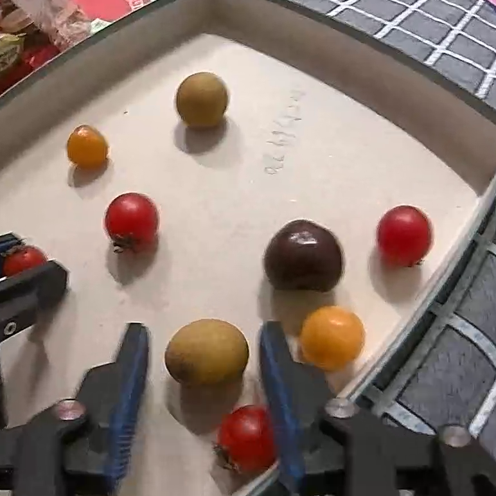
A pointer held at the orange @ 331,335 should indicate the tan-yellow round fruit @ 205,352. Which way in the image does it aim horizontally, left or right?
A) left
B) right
A
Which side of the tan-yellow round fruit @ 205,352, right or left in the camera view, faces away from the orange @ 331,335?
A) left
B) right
A
